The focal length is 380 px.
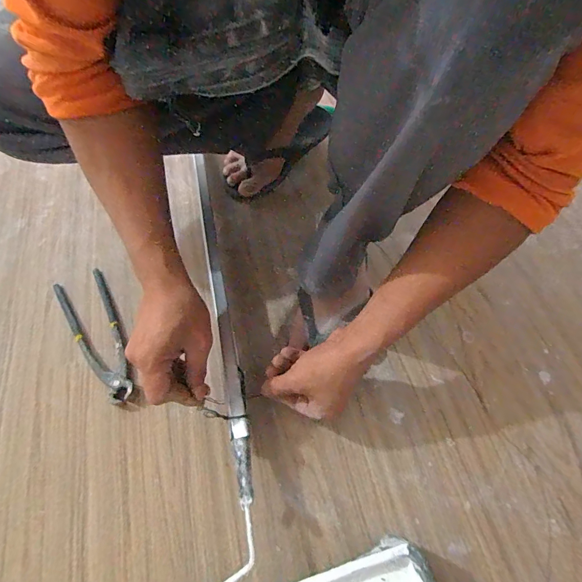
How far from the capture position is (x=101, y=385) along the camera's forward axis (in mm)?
493

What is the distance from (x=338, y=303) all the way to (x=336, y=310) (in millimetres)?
10

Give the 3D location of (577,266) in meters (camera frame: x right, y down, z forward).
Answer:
(0.486, -0.042, 0.650)

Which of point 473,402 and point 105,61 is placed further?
point 473,402

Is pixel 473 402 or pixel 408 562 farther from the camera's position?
pixel 473 402

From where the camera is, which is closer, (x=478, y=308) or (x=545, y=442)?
(x=545, y=442)

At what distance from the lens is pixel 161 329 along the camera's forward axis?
376 mm

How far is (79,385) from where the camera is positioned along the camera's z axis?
49.2 cm

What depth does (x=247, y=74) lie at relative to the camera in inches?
13.36

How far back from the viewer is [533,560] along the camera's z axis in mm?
425

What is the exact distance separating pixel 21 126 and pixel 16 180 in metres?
0.324

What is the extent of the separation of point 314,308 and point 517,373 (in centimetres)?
31.1

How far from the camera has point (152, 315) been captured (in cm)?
38.6

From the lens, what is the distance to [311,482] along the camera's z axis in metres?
0.453

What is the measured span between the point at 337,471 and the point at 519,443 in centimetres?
24.2

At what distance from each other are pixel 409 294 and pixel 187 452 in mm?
321

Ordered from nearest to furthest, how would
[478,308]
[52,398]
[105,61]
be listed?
1. [105,61]
2. [52,398]
3. [478,308]

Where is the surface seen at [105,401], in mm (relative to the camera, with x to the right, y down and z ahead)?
(-238, 142, 483)

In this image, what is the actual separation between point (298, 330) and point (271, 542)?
24.3 cm

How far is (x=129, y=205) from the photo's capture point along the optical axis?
366 mm

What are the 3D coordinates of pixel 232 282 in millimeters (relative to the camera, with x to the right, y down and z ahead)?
(-93, -14, 598)

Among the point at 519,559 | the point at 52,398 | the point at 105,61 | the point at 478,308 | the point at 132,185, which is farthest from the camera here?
the point at 478,308

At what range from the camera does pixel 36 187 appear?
66.0 centimetres
